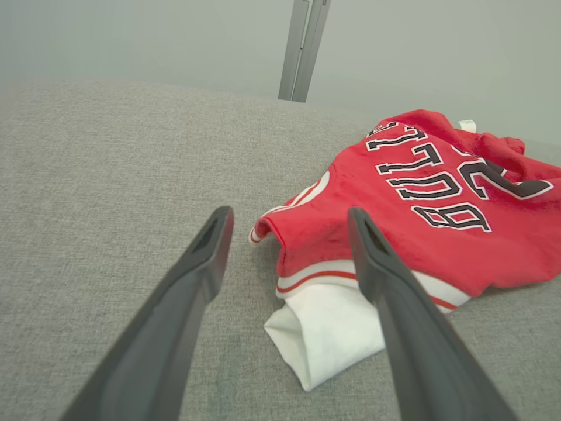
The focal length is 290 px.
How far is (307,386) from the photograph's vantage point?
14.5 cm

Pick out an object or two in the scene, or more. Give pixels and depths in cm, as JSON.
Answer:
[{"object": "garment", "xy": [433, 204], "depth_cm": 23.9}]

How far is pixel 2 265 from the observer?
0.516 ft

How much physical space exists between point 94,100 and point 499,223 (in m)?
0.419

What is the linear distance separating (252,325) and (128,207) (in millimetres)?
120

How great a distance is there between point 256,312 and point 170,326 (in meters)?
0.107

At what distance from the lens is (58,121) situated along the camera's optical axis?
0.868 ft

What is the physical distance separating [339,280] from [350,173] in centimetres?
9.8

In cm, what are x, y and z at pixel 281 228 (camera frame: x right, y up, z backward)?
(0.1, -0.9, -15.2)

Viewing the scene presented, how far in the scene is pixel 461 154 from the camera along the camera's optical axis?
0.268 m

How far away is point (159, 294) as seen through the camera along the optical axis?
70mm

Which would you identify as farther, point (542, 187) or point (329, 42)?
point (329, 42)

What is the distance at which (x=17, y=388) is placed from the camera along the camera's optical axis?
0.405 ft

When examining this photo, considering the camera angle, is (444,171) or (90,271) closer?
(90,271)

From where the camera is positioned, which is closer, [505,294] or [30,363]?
[30,363]

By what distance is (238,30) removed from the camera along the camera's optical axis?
603 millimetres

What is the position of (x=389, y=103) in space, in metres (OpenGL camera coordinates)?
(0.285, 0.282, -0.738)

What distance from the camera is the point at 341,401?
0.147m
